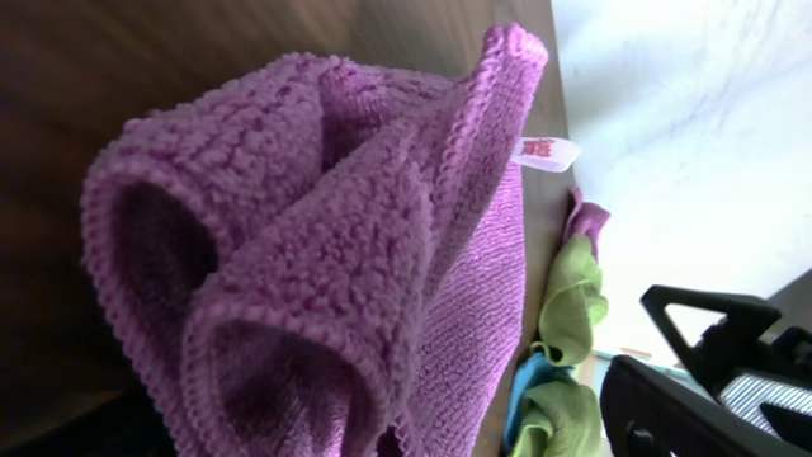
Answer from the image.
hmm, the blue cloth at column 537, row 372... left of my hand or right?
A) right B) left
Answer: A)
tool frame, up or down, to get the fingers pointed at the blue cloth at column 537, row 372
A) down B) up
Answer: A)
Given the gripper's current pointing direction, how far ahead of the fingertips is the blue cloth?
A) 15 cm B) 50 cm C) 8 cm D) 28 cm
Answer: D)
